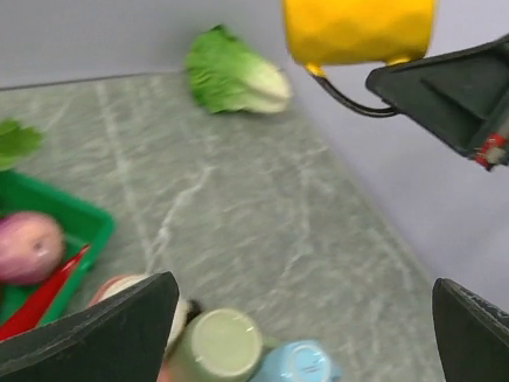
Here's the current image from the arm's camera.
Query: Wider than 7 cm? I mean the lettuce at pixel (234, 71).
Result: Yes
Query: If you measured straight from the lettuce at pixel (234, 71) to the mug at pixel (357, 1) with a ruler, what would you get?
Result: About 53.3 cm
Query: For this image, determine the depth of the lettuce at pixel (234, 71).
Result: About 73.3 cm
